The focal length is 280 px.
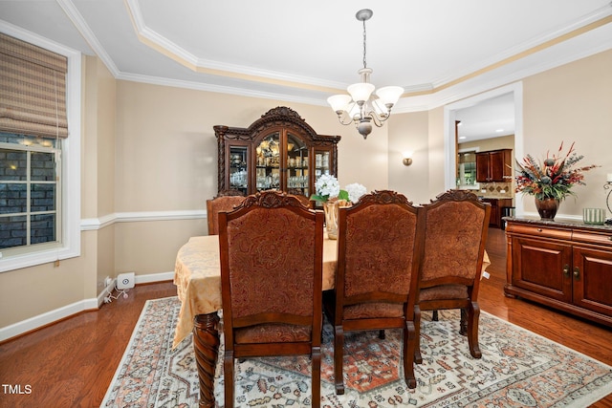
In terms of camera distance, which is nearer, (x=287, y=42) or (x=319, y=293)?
(x=319, y=293)

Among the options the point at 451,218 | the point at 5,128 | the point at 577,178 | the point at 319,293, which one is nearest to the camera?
the point at 319,293

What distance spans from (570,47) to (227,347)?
3.94 m

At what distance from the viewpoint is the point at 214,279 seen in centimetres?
131

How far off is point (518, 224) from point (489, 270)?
1458 mm

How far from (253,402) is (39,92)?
2871mm

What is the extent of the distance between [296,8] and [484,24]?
1785mm

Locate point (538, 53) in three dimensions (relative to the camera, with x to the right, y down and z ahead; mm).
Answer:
(2408, -1562, 2875)

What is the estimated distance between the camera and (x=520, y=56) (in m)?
3.04

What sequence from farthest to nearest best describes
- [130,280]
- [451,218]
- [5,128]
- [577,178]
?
[130,280] > [577,178] > [5,128] > [451,218]

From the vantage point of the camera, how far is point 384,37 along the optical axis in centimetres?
286

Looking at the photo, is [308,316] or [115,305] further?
[115,305]

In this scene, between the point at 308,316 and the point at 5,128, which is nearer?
the point at 308,316

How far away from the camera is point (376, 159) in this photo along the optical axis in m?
4.63

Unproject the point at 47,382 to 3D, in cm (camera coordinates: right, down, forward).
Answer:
(-151, 105, 163)

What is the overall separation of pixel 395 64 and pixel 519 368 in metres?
3.27

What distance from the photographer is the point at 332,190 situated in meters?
2.02

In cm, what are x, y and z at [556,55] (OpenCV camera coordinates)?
(259, -153, 288)

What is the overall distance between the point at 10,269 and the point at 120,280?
1.16m

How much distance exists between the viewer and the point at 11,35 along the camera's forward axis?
2123 mm

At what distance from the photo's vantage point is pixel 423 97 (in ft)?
14.0

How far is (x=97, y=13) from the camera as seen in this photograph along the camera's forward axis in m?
2.15

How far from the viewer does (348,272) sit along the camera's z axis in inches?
56.8
